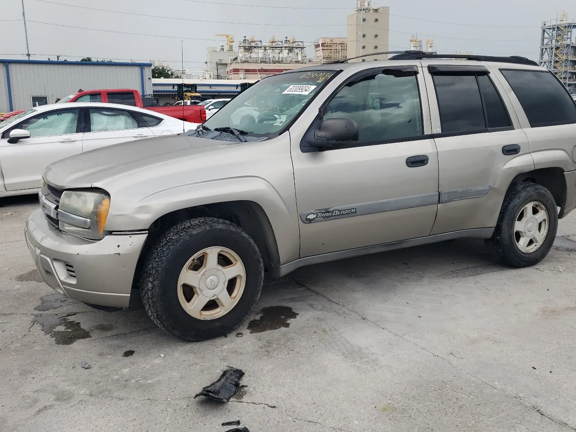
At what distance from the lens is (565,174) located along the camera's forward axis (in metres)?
4.93

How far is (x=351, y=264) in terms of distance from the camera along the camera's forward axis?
507 cm

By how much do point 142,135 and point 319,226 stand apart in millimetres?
5632

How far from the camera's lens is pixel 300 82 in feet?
13.7

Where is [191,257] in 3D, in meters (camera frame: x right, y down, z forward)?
(-0.59, 0.25, 3.29)

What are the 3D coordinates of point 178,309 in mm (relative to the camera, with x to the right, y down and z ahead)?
(-666, 572, 3313)

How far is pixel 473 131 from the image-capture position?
4.38 metres

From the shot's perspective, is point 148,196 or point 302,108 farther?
point 302,108

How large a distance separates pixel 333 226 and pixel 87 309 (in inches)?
78.5

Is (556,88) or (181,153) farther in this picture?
(556,88)

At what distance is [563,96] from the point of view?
506 centimetres

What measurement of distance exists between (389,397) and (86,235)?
196cm

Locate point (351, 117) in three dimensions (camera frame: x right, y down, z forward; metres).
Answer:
(0.46, -0.72, 3.93)

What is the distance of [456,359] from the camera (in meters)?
3.26

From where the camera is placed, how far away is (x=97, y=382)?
121 inches

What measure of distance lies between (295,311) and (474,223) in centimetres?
171

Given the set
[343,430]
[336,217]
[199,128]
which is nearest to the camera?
[343,430]

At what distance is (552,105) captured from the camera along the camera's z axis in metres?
4.93

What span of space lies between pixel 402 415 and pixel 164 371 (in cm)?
137

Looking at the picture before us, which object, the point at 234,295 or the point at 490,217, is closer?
the point at 234,295

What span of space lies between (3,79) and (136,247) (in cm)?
3289

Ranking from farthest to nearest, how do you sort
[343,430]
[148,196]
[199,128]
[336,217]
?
[199,128]
[336,217]
[148,196]
[343,430]

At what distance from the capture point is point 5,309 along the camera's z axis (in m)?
4.14
